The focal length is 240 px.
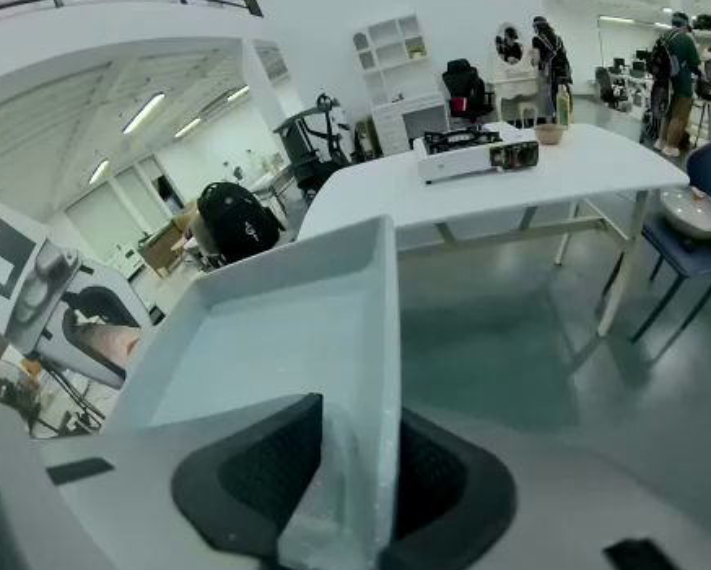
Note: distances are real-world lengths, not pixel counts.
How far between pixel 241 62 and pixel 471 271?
3.89 metres

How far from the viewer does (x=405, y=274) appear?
157.2 cm

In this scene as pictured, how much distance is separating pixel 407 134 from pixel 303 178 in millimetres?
1843

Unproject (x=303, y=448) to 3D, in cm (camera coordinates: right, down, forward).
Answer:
(-2.0, 6.2, 8.3)

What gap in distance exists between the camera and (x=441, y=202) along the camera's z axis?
582mm

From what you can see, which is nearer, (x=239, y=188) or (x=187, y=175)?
(x=239, y=188)

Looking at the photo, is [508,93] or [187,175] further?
[187,175]

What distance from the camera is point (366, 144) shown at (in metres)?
3.40

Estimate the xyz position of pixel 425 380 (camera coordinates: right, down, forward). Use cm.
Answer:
(31.2, 42.8, 104.4)

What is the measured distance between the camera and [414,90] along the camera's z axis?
3.02 m

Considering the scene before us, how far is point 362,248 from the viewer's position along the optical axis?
15.7 centimetres

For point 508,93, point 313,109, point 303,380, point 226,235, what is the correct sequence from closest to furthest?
1. point 303,380
2. point 226,235
3. point 313,109
4. point 508,93

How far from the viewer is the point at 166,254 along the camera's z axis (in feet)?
14.03

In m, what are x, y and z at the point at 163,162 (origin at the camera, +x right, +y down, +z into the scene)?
(-5.511, -3.470, 5.511)

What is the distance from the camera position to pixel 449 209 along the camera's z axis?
55.3cm

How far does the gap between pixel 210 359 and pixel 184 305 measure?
0.06 meters

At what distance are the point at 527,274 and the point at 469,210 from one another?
3.344ft

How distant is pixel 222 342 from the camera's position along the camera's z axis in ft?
0.57

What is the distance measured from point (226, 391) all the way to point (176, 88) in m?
5.55

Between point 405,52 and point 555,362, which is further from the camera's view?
point 405,52

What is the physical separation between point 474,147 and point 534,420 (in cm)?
96.6

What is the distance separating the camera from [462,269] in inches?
56.40

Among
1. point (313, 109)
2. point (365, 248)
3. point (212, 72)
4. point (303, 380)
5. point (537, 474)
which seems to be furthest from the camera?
point (212, 72)
